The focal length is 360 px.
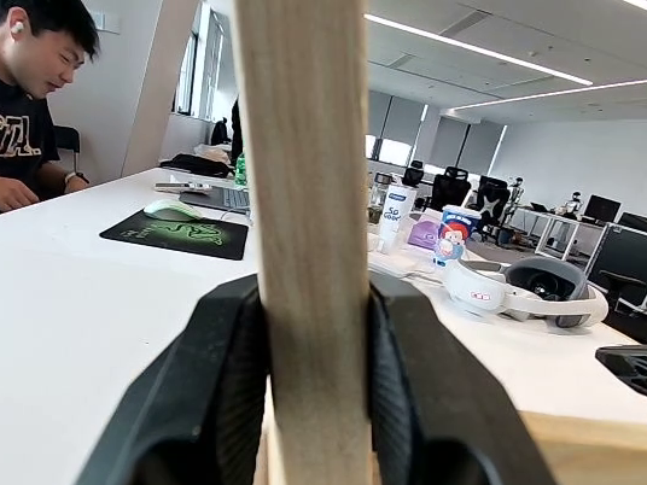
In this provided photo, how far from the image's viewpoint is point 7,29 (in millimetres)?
852

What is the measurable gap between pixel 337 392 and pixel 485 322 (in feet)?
1.991

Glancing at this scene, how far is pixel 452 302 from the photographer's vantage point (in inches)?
26.81

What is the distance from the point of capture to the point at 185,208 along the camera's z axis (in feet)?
2.619

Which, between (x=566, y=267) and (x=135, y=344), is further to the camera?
(x=566, y=267)

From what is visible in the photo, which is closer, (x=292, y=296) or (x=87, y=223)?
(x=292, y=296)

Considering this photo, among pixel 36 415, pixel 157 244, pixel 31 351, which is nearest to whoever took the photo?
pixel 36 415

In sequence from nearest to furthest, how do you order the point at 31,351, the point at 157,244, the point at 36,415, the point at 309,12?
the point at 309,12
the point at 36,415
the point at 31,351
the point at 157,244

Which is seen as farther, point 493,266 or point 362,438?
point 493,266

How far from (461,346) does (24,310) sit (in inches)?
16.64

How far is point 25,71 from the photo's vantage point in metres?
0.886

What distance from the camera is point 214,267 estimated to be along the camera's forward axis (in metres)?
0.574

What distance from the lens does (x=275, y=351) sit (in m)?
0.077

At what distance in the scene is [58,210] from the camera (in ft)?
2.260

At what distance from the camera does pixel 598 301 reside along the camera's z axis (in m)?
0.661

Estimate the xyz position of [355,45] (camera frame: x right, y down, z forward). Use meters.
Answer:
(0.006, -0.035, 0.067)

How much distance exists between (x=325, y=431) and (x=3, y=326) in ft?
1.210

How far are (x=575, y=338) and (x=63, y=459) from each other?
726 millimetres

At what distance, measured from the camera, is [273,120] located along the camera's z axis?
68 mm

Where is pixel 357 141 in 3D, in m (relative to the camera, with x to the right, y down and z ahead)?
(0.006, -0.019, 0.070)

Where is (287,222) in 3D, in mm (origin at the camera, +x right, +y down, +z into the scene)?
(-7, -4, 71)

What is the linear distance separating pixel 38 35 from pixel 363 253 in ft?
3.805

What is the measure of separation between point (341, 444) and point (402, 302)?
3.8 cm
